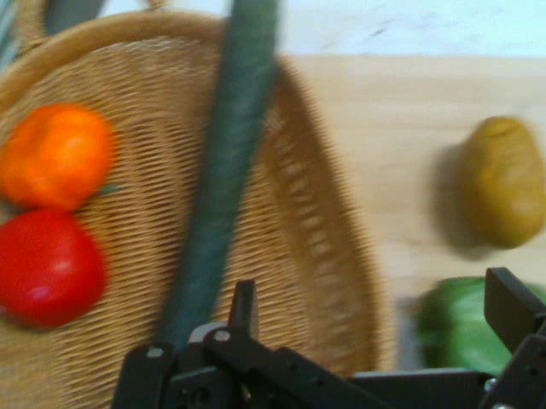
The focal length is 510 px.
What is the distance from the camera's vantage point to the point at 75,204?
0.360m

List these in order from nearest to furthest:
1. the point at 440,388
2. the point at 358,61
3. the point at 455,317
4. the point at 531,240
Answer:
the point at 440,388 → the point at 455,317 → the point at 531,240 → the point at 358,61

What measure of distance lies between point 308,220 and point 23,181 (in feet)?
0.623

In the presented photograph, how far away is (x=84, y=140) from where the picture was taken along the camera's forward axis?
0.347 m

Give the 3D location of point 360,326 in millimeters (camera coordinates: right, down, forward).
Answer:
(53, 75, 315)

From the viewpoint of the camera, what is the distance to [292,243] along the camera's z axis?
0.369m

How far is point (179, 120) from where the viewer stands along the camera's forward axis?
0.414m

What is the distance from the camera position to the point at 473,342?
12.33 inches

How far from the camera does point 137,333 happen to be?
35.7 cm

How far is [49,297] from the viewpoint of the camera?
0.317 metres

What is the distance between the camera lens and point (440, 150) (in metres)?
0.404

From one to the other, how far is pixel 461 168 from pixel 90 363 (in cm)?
30.2

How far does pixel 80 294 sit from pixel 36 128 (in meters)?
0.118

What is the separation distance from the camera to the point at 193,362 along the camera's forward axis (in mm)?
125

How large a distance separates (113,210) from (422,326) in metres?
0.238

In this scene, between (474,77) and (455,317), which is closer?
(455,317)

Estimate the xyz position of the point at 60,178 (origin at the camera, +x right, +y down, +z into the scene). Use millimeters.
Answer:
(-139, -17, 341)

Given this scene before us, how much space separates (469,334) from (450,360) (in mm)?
20

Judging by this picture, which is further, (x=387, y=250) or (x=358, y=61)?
(x=358, y=61)

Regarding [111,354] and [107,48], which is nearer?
[111,354]

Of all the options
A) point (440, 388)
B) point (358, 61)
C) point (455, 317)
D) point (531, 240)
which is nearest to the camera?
point (440, 388)

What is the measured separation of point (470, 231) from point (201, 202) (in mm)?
197

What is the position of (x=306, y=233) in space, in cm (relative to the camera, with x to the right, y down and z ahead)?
(2.3, 2.0, 35.9)
